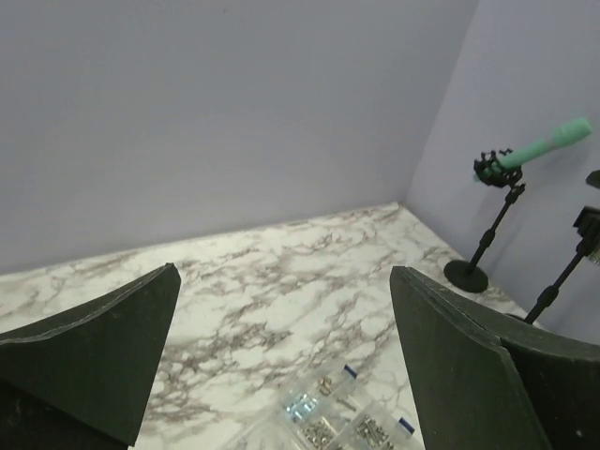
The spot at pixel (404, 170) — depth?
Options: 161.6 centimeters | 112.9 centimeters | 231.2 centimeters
112.9 centimeters
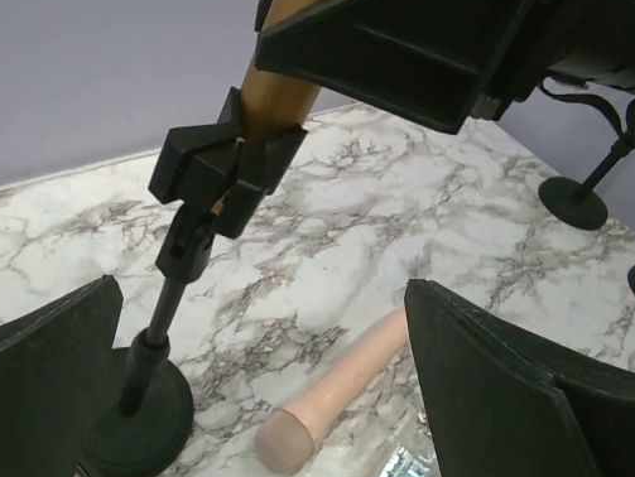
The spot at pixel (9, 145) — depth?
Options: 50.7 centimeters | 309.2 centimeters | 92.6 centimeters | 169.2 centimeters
50.7 centimeters
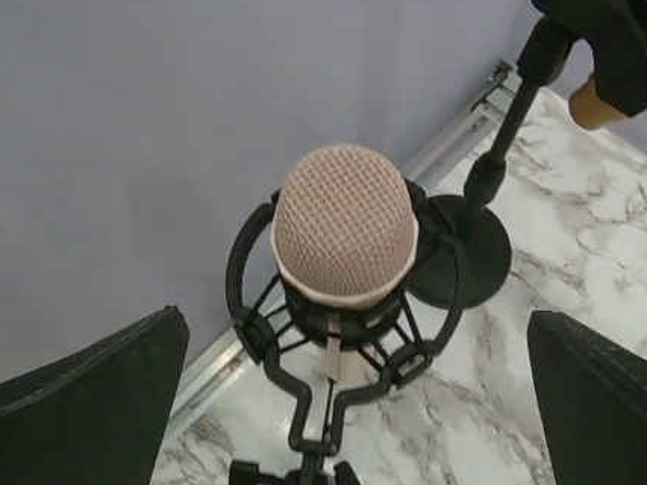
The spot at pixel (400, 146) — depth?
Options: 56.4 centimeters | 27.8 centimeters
56.4 centimeters
